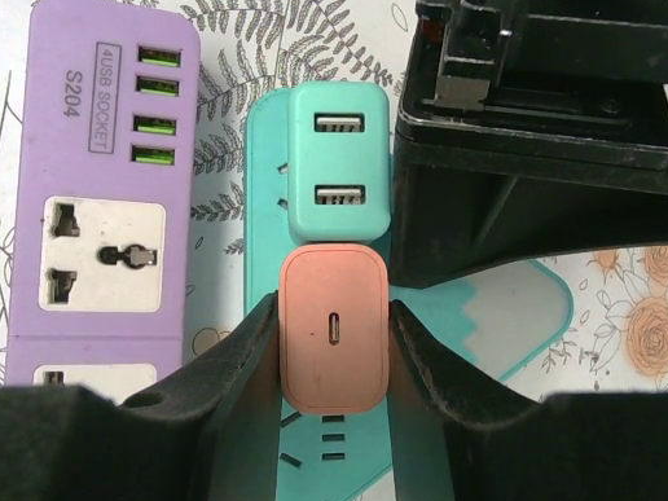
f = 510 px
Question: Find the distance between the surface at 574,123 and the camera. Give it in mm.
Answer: Close to 92 millimeters.

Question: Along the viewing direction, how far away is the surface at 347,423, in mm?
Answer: Roughly 171 millimeters from the viewpoint.

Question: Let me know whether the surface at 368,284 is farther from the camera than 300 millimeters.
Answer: no

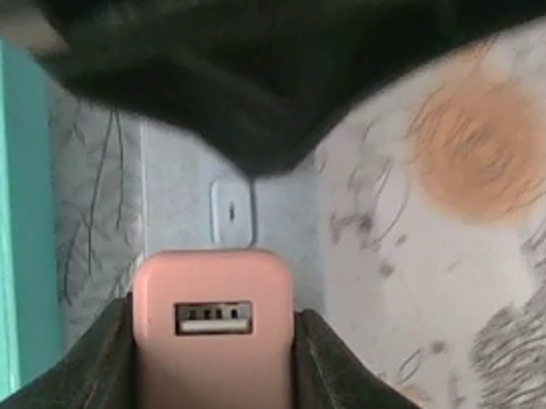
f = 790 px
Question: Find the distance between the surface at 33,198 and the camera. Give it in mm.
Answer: Close to 190 millimeters.

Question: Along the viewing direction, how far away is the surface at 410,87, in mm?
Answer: Roughly 230 millimeters from the viewpoint.

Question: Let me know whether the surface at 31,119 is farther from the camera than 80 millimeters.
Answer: yes

